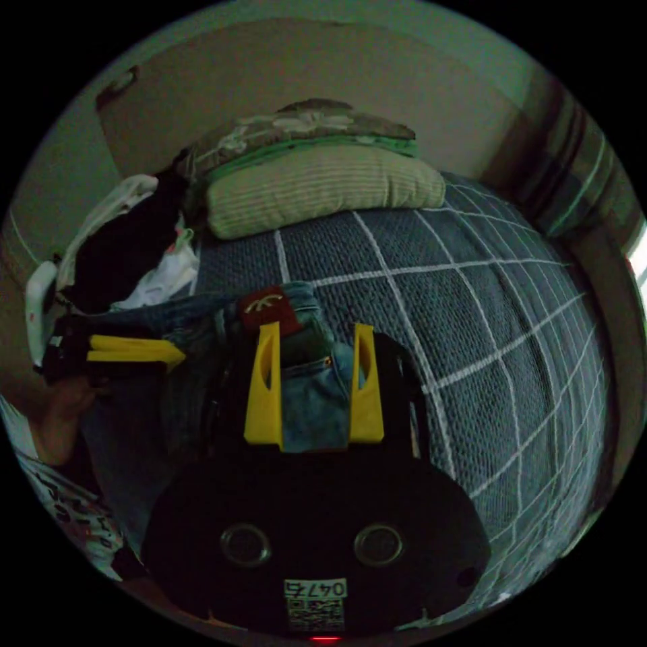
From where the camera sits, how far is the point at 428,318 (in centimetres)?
31.0

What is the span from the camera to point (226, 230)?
329 millimetres

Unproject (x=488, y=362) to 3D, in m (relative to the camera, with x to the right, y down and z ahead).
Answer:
(0.312, 0.065, 0.281)

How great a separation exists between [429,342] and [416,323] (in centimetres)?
3.9

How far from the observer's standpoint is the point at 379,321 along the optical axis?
301 millimetres

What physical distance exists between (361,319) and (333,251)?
15.9cm

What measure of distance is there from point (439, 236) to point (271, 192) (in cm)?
41.3

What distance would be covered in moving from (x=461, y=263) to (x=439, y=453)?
1.353 ft

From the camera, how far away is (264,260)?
347 mm

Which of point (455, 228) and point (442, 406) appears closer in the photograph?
point (442, 406)

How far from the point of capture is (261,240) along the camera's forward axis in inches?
14.58

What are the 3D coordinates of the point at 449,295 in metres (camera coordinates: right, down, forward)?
(0.252, -0.068, 0.335)

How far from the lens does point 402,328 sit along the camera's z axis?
299 millimetres

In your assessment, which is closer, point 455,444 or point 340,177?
point 455,444

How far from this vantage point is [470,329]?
308 millimetres

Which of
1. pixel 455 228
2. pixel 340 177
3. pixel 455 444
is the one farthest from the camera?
pixel 455 228

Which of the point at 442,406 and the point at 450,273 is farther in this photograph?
the point at 450,273

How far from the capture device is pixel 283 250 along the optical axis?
0.358 m

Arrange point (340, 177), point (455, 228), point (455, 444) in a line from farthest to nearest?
point (455, 228) > point (340, 177) > point (455, 444)

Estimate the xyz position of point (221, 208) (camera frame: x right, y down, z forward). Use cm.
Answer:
(-20.2, -23.3, 29.2)

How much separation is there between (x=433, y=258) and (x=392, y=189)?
0.187 meters

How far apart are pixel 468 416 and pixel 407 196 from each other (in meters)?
0.491

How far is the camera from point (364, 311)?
12.03 inches
